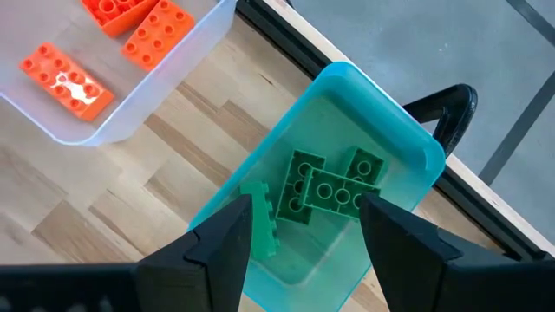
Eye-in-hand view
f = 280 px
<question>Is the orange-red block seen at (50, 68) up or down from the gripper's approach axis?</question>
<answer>Up.</answer>
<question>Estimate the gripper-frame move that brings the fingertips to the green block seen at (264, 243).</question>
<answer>Left 0.026 m, then down 0.096 m, then forward 0.100 m.</answer>
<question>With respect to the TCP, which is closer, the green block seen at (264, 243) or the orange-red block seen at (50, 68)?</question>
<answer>The green block.</answer>
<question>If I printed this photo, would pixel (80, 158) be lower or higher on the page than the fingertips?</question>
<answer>Higher.</answer>
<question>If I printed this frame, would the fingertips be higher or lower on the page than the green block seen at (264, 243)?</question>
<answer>Higher.</answer>
